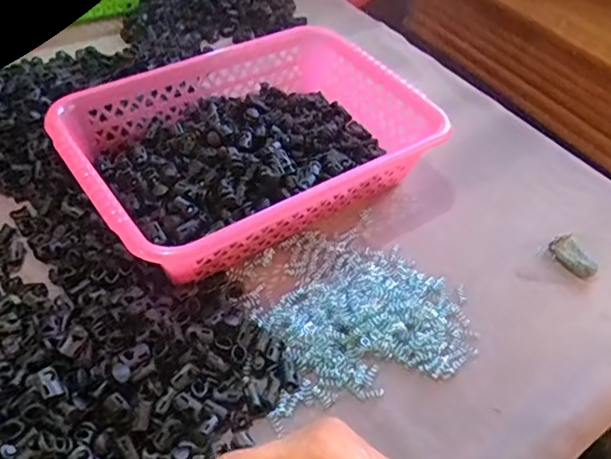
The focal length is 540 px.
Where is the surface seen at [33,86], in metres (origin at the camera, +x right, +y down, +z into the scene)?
(-0.263, -0.138, 0.525)

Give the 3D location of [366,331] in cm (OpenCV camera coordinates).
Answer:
(4.6, 7.6, 40.9)

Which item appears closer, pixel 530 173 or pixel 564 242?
pixel 564 242

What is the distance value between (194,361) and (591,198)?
0.424 meters

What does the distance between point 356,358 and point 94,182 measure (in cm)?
23.5

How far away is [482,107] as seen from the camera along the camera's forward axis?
2.189 ft

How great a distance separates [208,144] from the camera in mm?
498

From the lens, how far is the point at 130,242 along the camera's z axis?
0.373m

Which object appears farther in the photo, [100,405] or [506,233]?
[506,233]

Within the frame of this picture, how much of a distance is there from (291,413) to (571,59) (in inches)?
47.61

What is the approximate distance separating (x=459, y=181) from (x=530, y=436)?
0.909 ft

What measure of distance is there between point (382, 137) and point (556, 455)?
328 millimetres

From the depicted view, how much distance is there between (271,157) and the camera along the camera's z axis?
0.484 m

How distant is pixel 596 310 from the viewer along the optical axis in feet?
1.498

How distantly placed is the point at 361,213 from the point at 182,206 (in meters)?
0.168

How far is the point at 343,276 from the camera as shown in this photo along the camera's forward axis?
450 millimetres

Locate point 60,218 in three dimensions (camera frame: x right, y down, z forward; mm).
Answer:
(-206, -9, 458)

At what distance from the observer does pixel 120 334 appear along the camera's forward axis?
1.222ft

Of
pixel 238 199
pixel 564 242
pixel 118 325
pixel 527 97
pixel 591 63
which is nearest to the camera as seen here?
pixel 118 325

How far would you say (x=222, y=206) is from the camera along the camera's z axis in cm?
43.9

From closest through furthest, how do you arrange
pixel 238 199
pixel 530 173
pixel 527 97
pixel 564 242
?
pixel 238 199 < pixel 564 242 < pixel 530 173 < pixel 527 97

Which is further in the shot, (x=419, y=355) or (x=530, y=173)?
(x=530, y=173)

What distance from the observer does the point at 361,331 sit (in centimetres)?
40.8
